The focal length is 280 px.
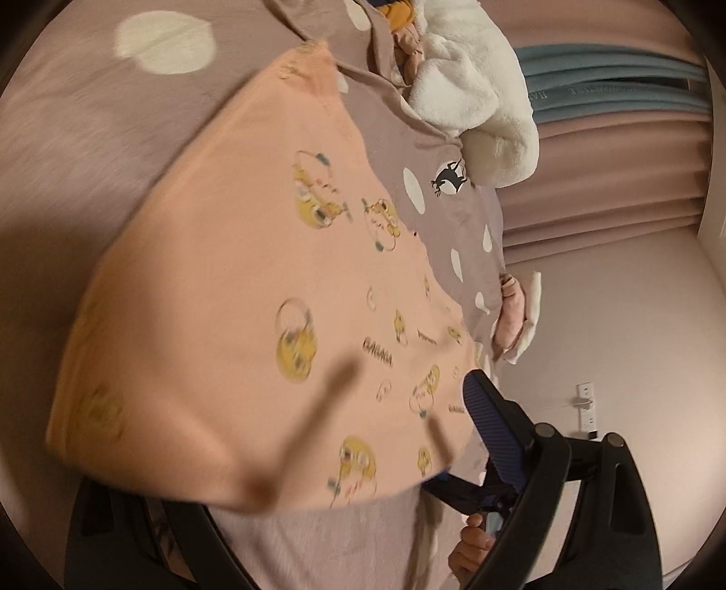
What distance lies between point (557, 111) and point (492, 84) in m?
0.896

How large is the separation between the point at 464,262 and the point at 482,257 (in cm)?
7.6

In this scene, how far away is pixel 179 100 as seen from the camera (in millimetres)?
82

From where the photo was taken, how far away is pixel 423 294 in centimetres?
24.4

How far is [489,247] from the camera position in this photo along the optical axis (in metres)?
0.613

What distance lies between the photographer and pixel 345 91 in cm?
23.8

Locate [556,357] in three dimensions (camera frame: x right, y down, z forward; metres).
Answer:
(0.980, 0.306, 1.167)

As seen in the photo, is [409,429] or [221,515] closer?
[221,515]

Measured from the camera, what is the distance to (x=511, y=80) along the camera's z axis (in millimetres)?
335

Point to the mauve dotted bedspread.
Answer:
(90, 118)

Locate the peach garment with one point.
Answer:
[236,318]

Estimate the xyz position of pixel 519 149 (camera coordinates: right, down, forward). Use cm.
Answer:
(28.9, -27.7, 41.1)

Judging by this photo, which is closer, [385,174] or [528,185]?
[385,174]

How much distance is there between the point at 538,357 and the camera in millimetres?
1217

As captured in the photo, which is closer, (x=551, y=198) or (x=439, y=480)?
(x=439, y=480)

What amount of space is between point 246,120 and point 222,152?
0.074 feet

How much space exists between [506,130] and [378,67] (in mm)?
279

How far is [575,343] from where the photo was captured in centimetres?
114.9

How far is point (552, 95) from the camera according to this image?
0.754 metres
